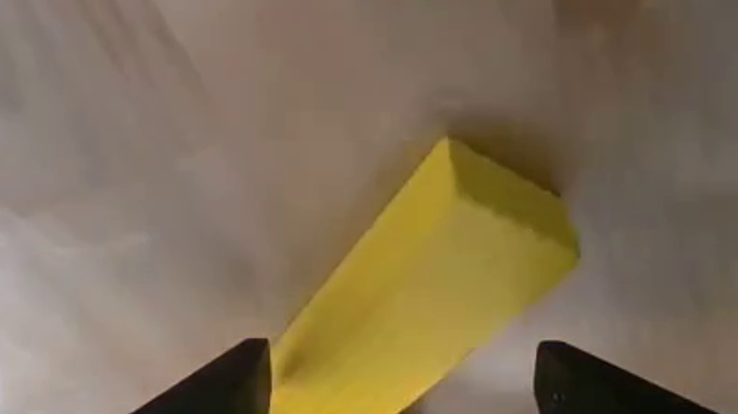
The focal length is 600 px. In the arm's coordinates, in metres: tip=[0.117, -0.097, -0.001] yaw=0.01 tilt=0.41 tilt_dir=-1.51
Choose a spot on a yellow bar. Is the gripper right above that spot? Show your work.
Yellow bar: pixel (422, 294)
Where the gripper would land: (404, 375)
Offset right in the picture ≈ 0.001 m
Offset up in the picture ≈ 0.024 m
Picture right, in the arm's axes = (cos(yaw), sin(yaw)) = (cos(0.01), sin(0.01)) = (1.000, 0.010)
Picture up, in the arm's axes = (-sin(yaw), cos(yaw)) = (-0.010, 1.000)
Move = offset right × picture right + offset up × picture up = 0.001 × (1.000, 0.010) + 0.024 × (-0.010, 1.000) = (0.001, 0.024) m
New position = tip + move = (0.117, -0.097) + (0.001, 0.024) = (0.118, -0.073) m
Distance to move = √(0.001² + 0.024²) = 0.024 m
Lined up (within 0.02 m)? 0.024 ≥ 0.02, so no
